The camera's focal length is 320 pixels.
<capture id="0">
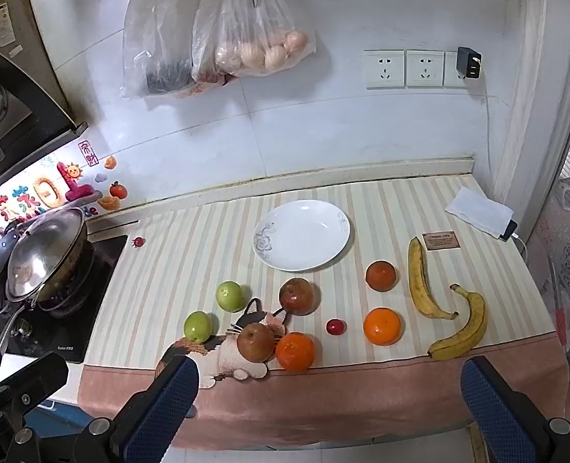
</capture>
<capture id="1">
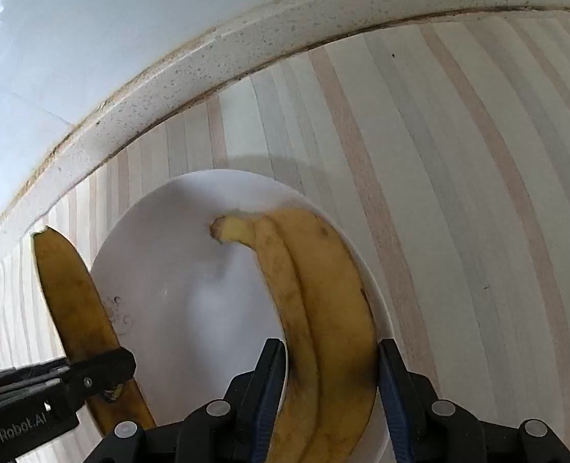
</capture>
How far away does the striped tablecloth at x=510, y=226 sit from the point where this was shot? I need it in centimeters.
around 14.0 cm
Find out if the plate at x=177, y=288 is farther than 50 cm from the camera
no
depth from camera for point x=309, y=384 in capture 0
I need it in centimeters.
around 46.3 cm
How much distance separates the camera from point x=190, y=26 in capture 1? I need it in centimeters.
around 18.0 cm
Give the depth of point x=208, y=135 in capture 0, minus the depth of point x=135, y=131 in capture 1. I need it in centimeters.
49.3 cm
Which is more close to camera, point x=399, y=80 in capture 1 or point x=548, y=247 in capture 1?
point x=548, y=247 in capture 1
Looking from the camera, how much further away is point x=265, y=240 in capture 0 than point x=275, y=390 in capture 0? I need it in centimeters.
around 23.5 cm
